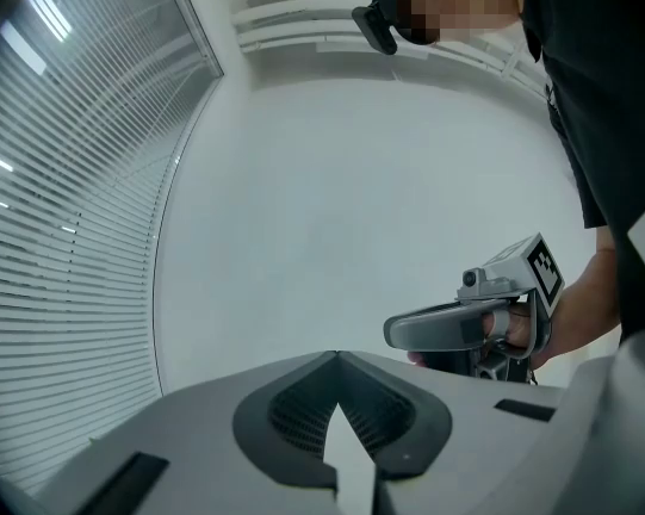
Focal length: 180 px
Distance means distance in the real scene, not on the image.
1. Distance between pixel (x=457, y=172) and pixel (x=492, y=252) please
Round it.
51 centimeters.
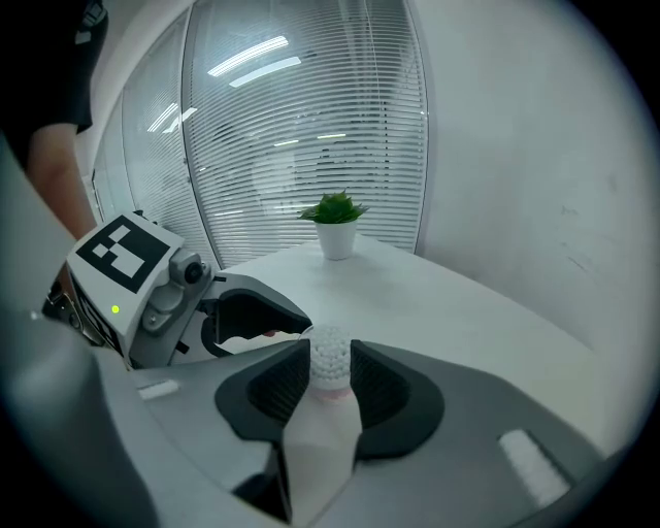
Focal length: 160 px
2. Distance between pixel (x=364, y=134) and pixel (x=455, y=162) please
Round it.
32 centimeters.
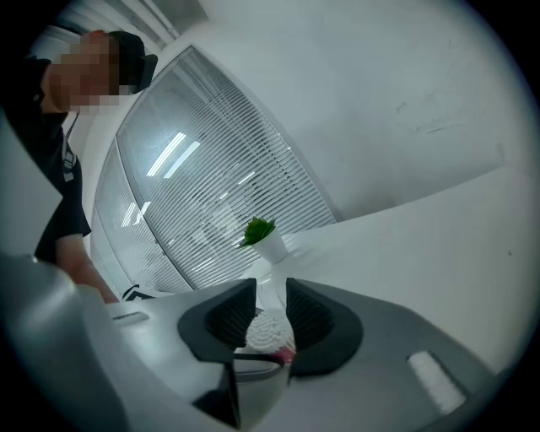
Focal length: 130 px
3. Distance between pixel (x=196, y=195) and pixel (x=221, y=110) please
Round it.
50 centimeters.
